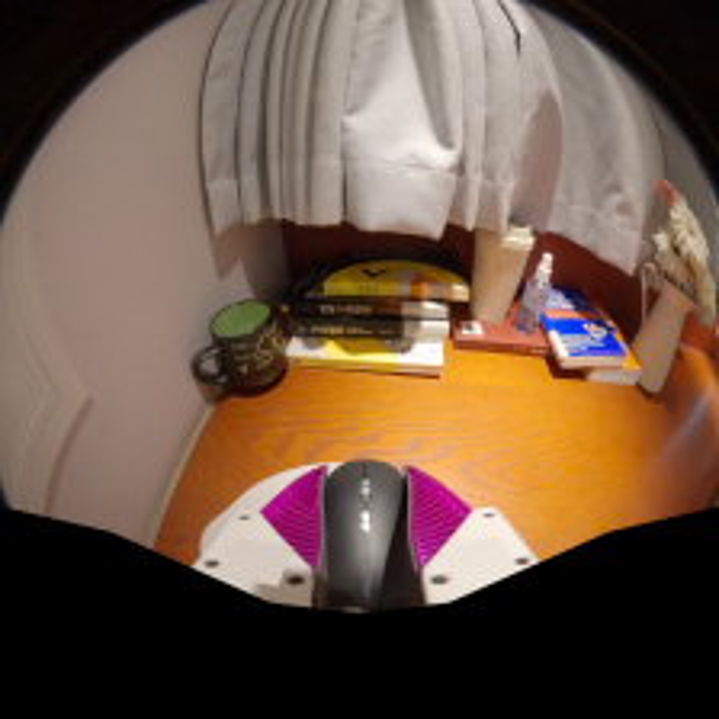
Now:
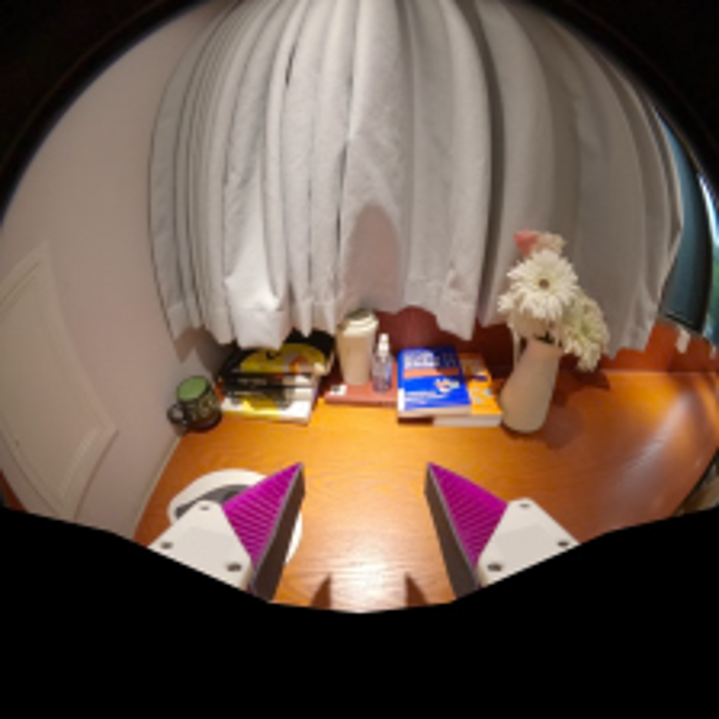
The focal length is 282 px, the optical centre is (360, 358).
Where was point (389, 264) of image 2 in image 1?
[551, 168]
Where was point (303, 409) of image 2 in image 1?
[434, 352]
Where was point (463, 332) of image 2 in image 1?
[629, 265]
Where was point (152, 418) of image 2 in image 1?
[164, 374]
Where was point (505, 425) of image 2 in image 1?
[640, 384]
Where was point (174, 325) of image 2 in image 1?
[218, 213]
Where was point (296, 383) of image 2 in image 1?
[424, 312]
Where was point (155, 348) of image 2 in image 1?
[180, 243]
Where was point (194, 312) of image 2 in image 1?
[252, 197]
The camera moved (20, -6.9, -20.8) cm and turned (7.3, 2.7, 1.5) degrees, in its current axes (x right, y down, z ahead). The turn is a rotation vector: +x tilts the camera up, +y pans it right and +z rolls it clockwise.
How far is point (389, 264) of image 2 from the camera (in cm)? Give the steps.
In image 1: (551, 168)
Lens distortion: too large to triangulate
Depth by eye: about 50.7 cm
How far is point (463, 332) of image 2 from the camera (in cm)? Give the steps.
In image 1: (629, 265)
Lens distortion: too large to triangulate
Depth by eye: about 48.3 cm
